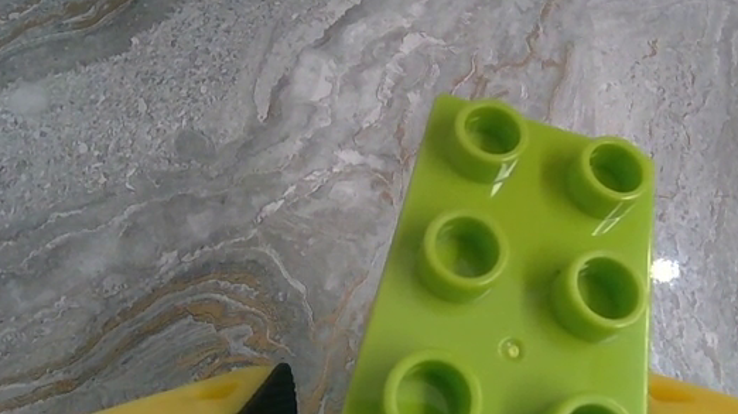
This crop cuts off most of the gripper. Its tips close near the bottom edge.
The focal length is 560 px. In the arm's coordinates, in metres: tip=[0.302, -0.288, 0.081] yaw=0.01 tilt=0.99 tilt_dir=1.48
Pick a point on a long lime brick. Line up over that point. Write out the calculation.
Long lime brick: pixel (518, 345)
Spot straight below the gripper: (440, 397)
Offset right in the picture ≈ 0.004 m
Offset up in the picture ≈ 0.000 m
Picture right, in the arm's axes = (cos(yaw), sin(yaw)) = (cos(0.01), sin(0.01)) = (1.000, 0.010)
Picture up, in the arm's axes = (-sin(yaw), cos(yaw)) = (-0.010, 1.000)
Move = offset right × picture right + offset up × picture up = 0.004 × (1.000, 0.010) + 0.000 × (-0.010, 1.000) = (0.004, 0.000) m
New position = tip + move = (0.302, -0.288) + (0.004, 0.000) = (0.306, -0.288) m
Distance to move = √(0.004² + 0.000²) = 0.004 m
Lined up already (within 0.02 m)? 0.004 < 0.02, so yes
